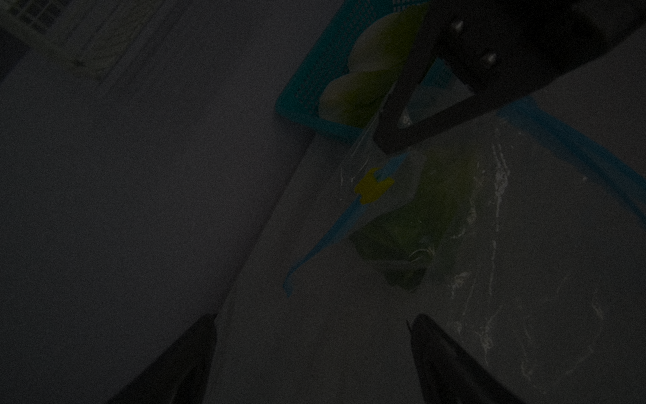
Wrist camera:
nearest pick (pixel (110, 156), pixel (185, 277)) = pixel (110, 156)
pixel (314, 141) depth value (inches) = 19.2
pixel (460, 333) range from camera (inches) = 9.4
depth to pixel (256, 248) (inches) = 17.6
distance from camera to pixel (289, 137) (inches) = 18.6
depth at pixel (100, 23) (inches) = 9.5
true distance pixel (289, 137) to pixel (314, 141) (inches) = 2.2
